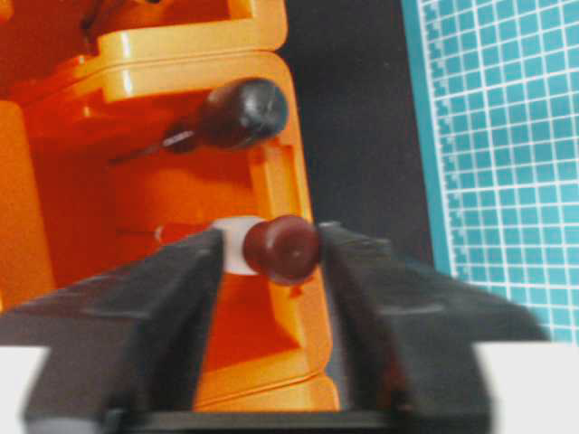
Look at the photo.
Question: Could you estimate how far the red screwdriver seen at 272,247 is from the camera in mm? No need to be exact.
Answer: ~162 mm

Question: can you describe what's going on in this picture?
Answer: a black gripper is reaching down toward an orange bin with a couple of handled tools in it. the bin sits on a dark surface, and there's a teal sheet with a white grid on the right.

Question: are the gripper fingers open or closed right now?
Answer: partly open

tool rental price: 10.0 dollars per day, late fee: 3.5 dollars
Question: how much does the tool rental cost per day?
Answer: the tool rental costs 10.0 dollars per day.

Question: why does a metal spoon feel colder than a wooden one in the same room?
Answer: metal conducts heat away from your hand faster than wood does.

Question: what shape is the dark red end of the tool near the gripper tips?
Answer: rounded, like a ball

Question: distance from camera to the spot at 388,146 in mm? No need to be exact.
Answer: ~332 mm

